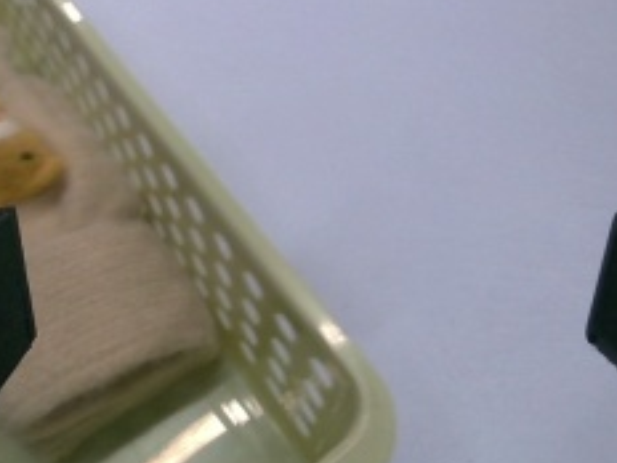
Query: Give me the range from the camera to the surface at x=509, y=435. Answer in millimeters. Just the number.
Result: 208
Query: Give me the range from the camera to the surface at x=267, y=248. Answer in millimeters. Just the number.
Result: 148
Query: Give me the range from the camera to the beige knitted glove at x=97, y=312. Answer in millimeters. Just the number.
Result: 172
